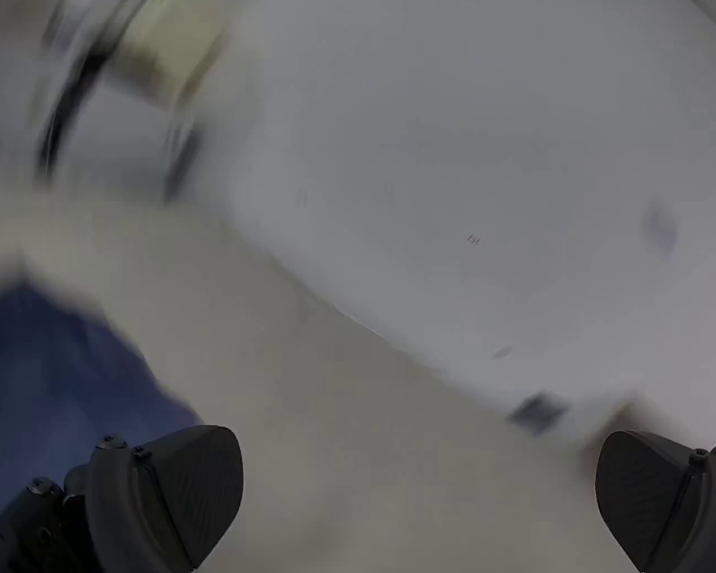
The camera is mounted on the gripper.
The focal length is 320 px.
**Question:** how far away is the surface at [662, 225] from the surface at [558, 296]
I need it in millimeters.
**Answer:** 600 mm

**Question:** please estimate depth for the surface at [577, 163]
I need it in millimeters.
**Answer:** 935 mm

**Question:** depth from camera for the surface at [558, 296]
I need it in millimeters.
**Answer:** 1020 mm

**Question:** From the camera, how far is the surface at [346, 341], in millimeters?
**Answer:** 845 mm

**Question:** What depth would a depth sensor at the camera report for the surface at [638, 212], in millimeters?
**Answer:** 893 mm

